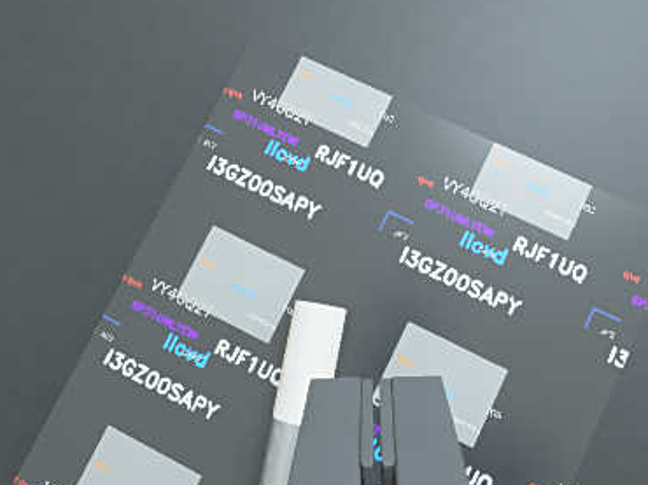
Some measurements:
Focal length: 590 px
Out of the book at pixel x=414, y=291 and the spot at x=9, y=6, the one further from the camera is the spot at x=9, y=6.
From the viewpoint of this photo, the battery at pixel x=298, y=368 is 15.7 centimetres away.
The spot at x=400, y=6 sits 21.0 centimetres from the camera.
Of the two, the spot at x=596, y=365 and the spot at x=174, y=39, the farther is the spot at x=174, y=39.
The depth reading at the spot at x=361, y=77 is 20.8 centimetres.
